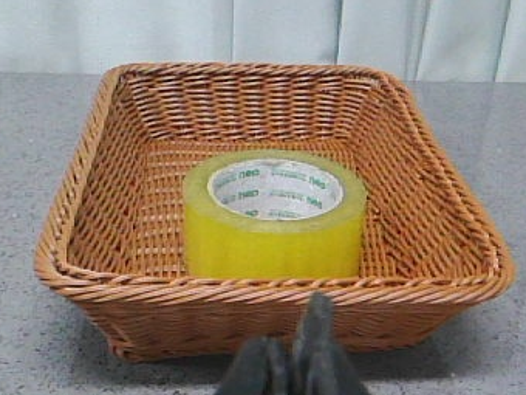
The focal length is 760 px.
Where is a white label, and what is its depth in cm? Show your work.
Location: (257, 188)
Opposite edges: (208, 188), (342, 188)
Span in pixels = 342 − 208 = 134 px
Actual span ≈ 8.3 cm
Distance = focal length × actual span / span in pixels = 760 × 8.3 / 134 = 47.1 cm
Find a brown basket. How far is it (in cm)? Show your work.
Location: (109, 253)
Opposite edges: (49, 216), (474, 198)
Span in pixels = √((474 − 49)² + (216 − 198)²) = 425 px
Actual span ≈ 24.4 cm
Distance = focal length × actual span / span in pixels = 760 × 24.4 / 425 = 43.6 cm
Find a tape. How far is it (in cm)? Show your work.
Location: (251, 222)
Opposite edges: (184, 213), (362, 213)
Span in pixels = 362 − 184 = 178 px
Actual span ≈ 10.2 cm
Distance = focal length × actual span / span in pixels = 760 × 10.2 / 178 = 43.6 cm
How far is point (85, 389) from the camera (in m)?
0.387
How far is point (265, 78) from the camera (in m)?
0.645
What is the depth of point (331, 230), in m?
0.421
